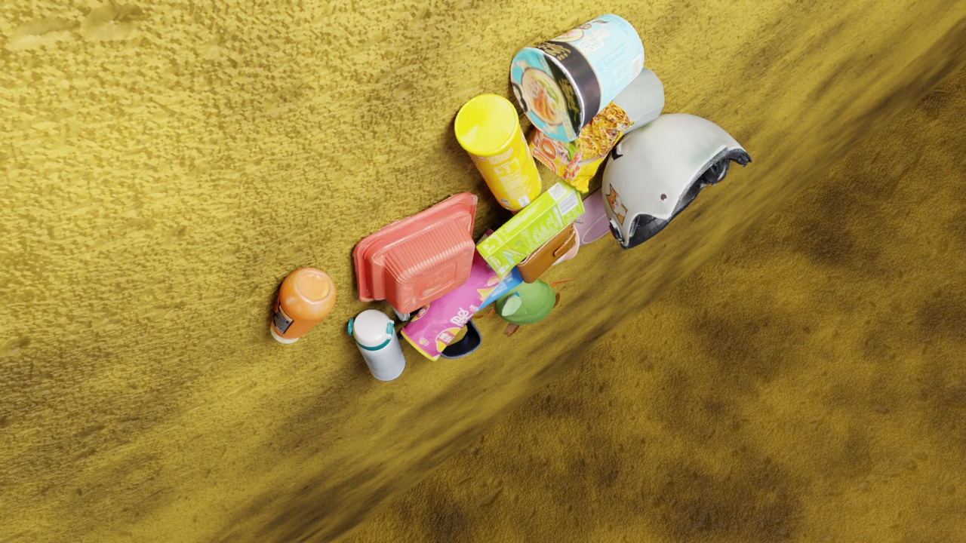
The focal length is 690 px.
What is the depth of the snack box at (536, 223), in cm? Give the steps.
Edge pixels: (486, 263), (577, 192)
Actual size across the view: about 15.9 cm
Size in pixels = sqrt((577 - 486)^2 + (263 - 192)^2) = 115 px
Distance from the camera = focal length * actual size / size in pixels = 690 * 15.9 / 115 = 95.4 cm
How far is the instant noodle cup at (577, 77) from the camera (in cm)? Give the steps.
Edge pixels: (625, 20), (528, 119)
Actual size across the view: about 15.3 cm
Size in pixels = sqrt((625 - 528)^2 + (119 - 20)^2) = 139 px
Distance from the camera = focal length * actual size / size in pixels = 690 * 15.3 / 139 = 75.9 cm
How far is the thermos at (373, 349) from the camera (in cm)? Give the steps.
Edge pixels: (361, 311), (399, 376)
Actual size across the view: about 12.5 cm
Size in pixels = sqrt((399 - 361)^2 + (376 - 311)^2) = 75 px
Distance from the camera = focal length * actual size / size in pixels = 690 * 12.5 / 75 = 115.0 cm
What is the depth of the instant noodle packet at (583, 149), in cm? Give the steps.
Edge pixels: (613, 102), (562, 179)
Actual size across the view: about 11.6 cm
Size in pixels = sqrt((613 - 562)^2 + (179 - 102)^2) = 92 px
Distance from the camera = focal length * actual size / size in pixels = 690 * 11.6 / 92 = 87.0 cm
